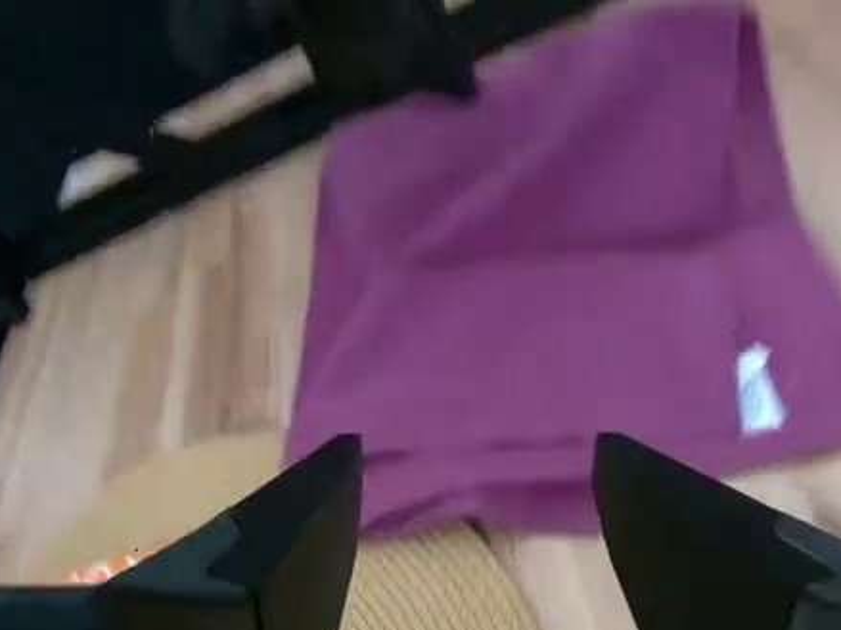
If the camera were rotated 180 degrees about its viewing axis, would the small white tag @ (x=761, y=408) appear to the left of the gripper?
yes

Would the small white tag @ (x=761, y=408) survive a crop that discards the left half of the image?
yes

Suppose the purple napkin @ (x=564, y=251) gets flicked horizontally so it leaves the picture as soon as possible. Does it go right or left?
right

